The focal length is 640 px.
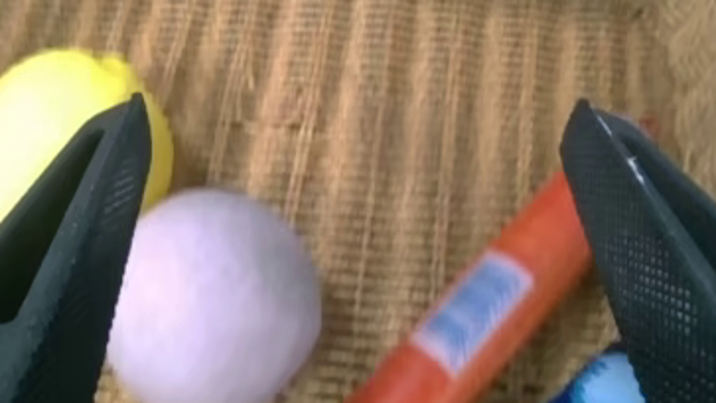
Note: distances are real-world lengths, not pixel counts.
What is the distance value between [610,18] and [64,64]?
0.747 feet

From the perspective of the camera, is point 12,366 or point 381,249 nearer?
point 12,366

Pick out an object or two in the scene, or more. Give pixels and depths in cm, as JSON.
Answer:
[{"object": "lemon", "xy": [28, 131], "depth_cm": 17.9}, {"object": "orange sausage", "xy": [472, 317], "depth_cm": 20.3}, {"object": "pink ball", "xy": [214, 309], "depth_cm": 17.0}]

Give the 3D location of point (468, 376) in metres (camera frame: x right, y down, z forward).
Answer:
(0.032, 0.051, 0.196)

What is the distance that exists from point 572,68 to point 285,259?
161mm

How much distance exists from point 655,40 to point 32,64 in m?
0.250

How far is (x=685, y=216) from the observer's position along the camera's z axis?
4.21 inches

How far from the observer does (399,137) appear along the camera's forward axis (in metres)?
0.257

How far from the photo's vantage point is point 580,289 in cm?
23.7

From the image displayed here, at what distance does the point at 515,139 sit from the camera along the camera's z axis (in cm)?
26.1

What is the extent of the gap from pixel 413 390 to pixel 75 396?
0.116 meters

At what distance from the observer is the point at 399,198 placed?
24.8 cm

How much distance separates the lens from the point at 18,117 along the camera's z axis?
0.592 feet

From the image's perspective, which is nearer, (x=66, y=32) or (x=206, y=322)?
(x=206, y=322)

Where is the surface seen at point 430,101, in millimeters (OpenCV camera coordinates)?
(29, -41, 265)

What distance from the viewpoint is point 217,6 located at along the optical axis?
27.3 centimetres

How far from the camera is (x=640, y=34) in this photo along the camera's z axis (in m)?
0.284

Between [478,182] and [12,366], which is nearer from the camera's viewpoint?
[12,366]
